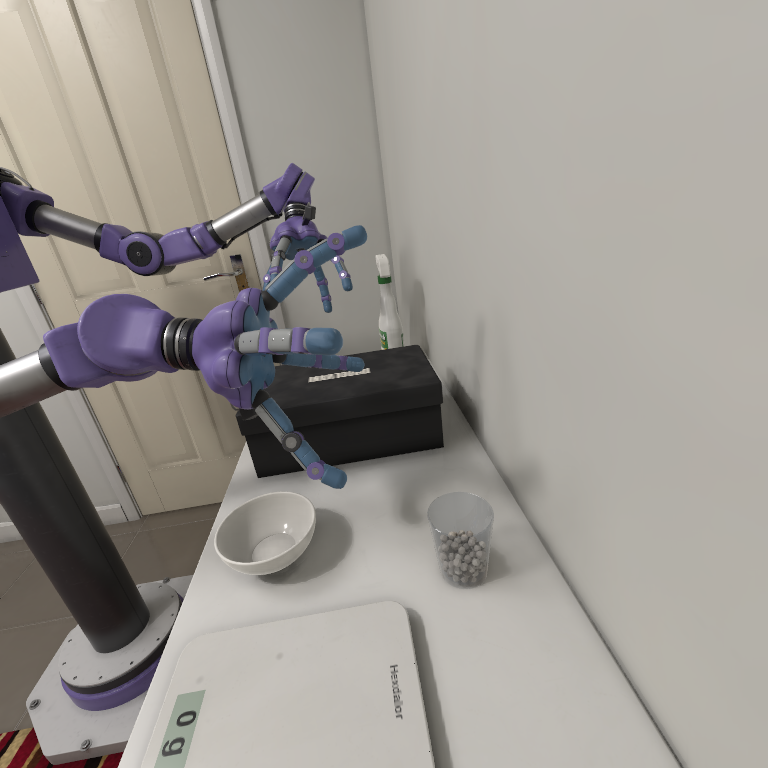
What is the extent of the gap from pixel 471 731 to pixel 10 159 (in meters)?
1.884

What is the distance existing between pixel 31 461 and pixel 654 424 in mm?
1171

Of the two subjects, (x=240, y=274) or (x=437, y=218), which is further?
(x=240, y=274)

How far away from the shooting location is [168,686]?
37.5 cm

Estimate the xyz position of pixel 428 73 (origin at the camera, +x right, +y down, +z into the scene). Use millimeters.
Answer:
(71, -499, 650)

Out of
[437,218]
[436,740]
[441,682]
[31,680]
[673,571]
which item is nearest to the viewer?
[673,571]

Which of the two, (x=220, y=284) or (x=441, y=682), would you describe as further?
(x=220, y=284)

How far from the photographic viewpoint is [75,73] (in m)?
1.231

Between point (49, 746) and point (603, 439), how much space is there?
151.0 cm

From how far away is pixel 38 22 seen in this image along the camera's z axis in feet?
3.883

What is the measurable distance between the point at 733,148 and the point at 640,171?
60mm

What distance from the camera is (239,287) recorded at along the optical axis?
59.89 inches

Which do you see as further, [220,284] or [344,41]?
[220,284]

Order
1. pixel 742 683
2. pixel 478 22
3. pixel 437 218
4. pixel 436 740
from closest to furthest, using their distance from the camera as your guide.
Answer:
pixel 742 683 < pixel 436 740 < pixel 478 22 < pixel 437 218

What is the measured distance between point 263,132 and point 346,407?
46.36 inches

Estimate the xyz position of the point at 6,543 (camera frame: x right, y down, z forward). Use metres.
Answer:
(-1.708, 0.722, 1.830)

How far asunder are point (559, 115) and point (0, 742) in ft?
5.944

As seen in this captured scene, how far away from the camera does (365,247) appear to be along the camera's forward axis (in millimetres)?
1515

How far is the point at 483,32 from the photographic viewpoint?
0.421m

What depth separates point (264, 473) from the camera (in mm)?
658

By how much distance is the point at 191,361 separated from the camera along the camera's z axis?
446 mm

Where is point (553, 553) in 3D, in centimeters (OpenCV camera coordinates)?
(19.0, 19.0, 45.2)

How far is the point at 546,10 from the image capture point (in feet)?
0.999
